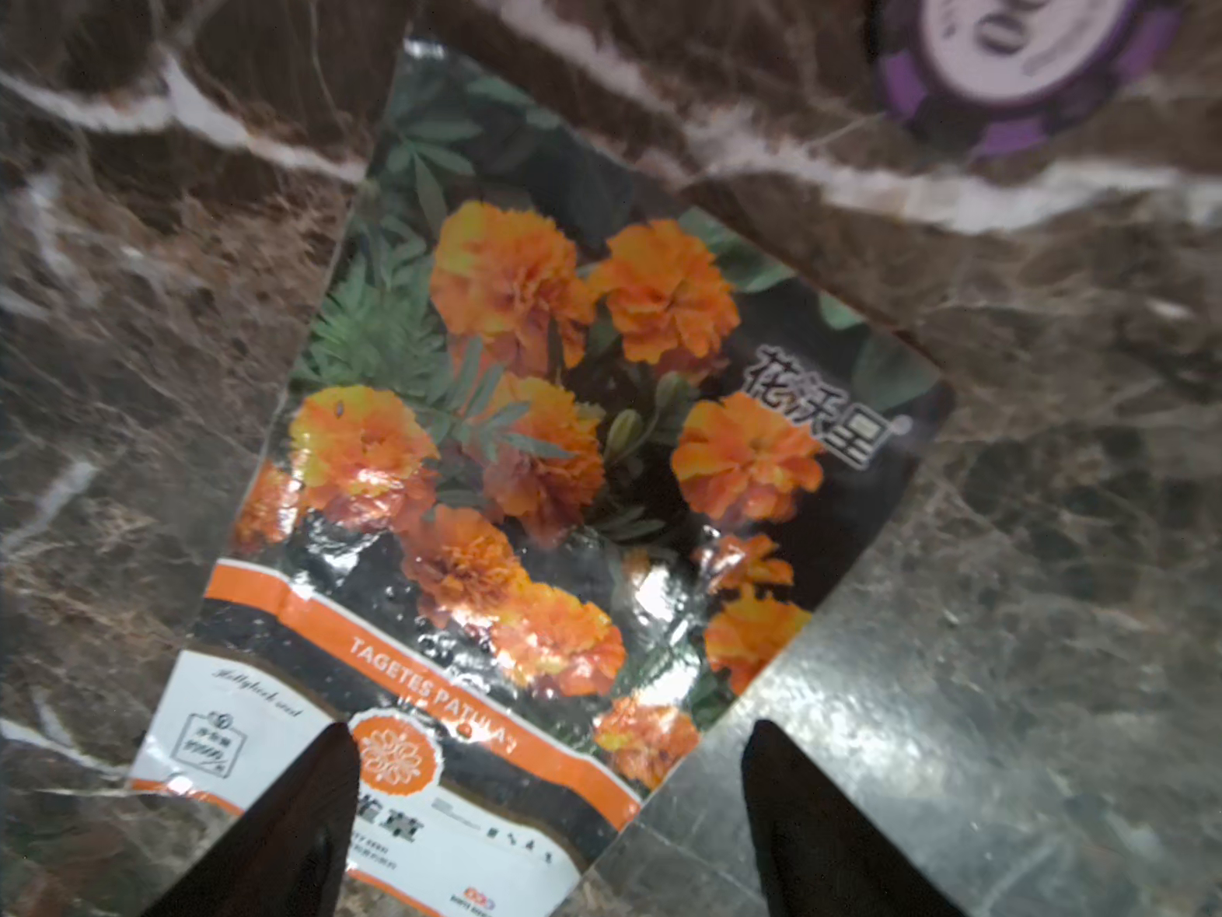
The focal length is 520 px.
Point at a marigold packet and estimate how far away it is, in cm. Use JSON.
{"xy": [597, 439], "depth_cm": 10.1}
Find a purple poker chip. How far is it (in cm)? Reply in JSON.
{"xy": [996, 72], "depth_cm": 8.0}
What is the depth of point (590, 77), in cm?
8.8
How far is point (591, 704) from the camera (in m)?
0.12
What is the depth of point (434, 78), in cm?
9.0
